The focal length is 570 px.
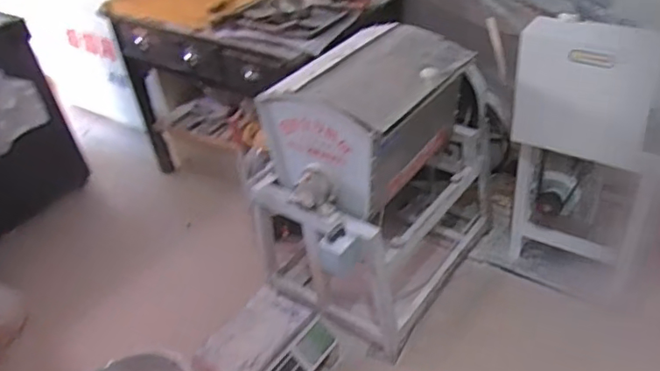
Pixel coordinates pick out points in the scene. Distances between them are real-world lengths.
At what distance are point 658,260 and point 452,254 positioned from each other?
2.405ft

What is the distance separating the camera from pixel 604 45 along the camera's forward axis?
1625 mm

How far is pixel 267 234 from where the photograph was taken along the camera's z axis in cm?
199.5

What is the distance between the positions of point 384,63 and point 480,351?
3.394 feet

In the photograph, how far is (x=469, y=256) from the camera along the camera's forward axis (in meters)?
2.14

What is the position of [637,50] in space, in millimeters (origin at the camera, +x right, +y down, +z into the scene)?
(935, -411, 1648)

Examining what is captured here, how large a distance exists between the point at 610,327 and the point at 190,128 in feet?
6.41

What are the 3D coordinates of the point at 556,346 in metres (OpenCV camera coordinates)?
(0.798, 0.569, 1.942)

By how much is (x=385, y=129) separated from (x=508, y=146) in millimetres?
849

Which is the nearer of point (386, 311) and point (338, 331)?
point (386, 311)

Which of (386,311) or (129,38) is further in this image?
(129,38)

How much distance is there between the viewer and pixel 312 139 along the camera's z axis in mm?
1625

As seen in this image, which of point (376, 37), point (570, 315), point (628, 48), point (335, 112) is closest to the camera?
point (335, 112)

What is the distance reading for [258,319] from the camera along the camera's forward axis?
1804 millimetres

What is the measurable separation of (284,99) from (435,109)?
441 mm

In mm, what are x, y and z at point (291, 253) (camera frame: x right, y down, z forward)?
(-149, 274, 2318)

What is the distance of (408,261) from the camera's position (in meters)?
2.12

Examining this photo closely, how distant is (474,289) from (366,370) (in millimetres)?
531

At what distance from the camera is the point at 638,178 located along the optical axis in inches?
74.45

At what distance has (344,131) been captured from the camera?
1504mm

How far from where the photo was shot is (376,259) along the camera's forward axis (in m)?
1.63

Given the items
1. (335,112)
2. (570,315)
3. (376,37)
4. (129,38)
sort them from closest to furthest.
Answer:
(335,112), (376,37), (570,315), (129,38)

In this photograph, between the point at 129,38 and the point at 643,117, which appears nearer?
the point at 643,117
